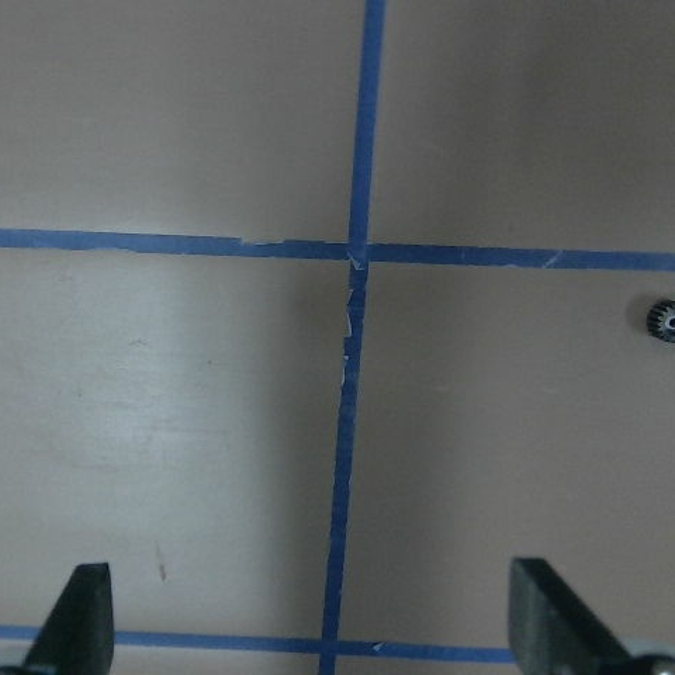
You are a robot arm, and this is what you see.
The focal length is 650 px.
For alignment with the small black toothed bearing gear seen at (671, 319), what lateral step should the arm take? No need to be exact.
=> 21 centimetres to the right
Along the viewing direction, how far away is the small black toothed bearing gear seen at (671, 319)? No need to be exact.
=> 35 centimetres
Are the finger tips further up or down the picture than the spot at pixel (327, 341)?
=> down
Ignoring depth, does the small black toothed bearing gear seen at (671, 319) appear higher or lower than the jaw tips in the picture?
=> higher
